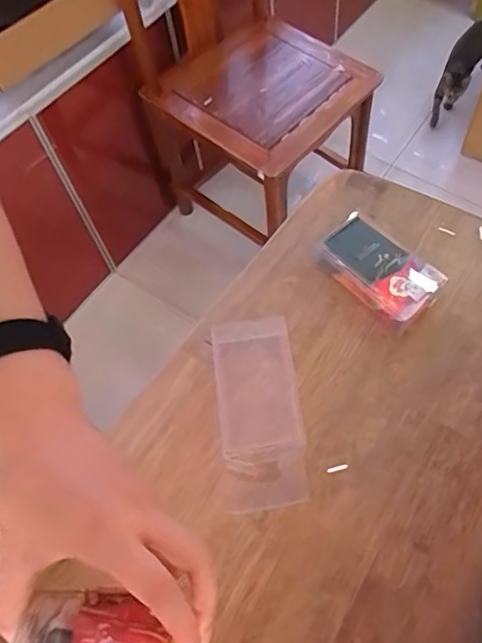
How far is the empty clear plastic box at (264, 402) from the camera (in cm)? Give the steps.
Edges: (248, 320), (271, 510)
True span ≈ 20.3 cm
Span in the image = √((271 - 248)² + (510 - 320)²) = 191 px
Focal length ≈ 540 px
Distance from the camera = focal length · true span / span in the image = 540 · 20.3 / 191 = 57.4 cm
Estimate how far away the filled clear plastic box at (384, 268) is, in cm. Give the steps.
Edges: (329, 234), (427, 304)
True span ≈ 14.6 cm
Span in the image = √((427 - 329)² + (304 - 234)²) = 120 px
Distance from the camera = focal length · true span / span in the image = 540 · 14.6 / 120 = 65.7 cm
